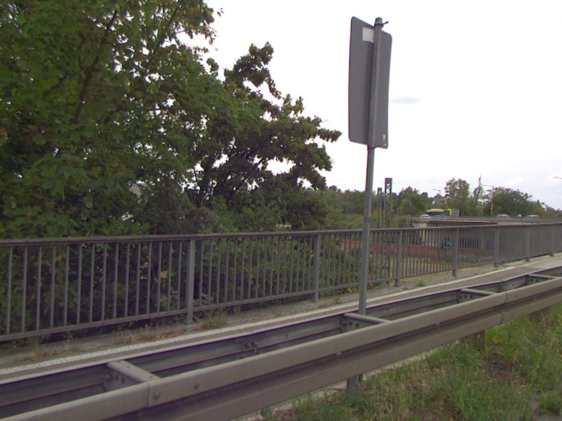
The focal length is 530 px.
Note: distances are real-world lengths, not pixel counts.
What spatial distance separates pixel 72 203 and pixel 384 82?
164 inches

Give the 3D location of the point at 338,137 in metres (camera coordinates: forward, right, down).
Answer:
(11.47, 1.20, -1.50)

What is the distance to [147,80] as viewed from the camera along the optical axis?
637 cm

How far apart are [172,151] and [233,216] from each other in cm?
173

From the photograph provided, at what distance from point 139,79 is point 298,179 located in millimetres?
8216

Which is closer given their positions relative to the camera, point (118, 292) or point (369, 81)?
point (369, 81)

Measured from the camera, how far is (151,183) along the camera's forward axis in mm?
9130

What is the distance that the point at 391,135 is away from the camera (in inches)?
173

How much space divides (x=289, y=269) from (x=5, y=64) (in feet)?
15.1

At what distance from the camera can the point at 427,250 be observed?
10.4 metres

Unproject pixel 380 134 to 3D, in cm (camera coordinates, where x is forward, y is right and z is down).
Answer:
(427, 77, -58)

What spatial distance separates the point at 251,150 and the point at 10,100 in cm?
646

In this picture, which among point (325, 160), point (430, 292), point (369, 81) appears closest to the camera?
point (369, 81)

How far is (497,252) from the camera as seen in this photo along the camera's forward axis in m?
13.0

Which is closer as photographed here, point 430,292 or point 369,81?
point 369,81

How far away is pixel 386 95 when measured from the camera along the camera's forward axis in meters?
4.37

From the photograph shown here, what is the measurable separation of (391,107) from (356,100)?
0.52 metres

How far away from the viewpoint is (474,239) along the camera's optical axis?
39.5 ft

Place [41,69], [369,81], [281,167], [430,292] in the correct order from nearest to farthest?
1. [369,81]
2. [41,69]
3. [430,292]
4. [281,167]

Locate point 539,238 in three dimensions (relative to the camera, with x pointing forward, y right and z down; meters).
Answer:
(15.53, 7.18, 0.77)

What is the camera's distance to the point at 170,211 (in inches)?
380

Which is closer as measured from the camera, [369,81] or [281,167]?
[369,81]

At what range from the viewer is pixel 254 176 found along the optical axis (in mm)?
11621
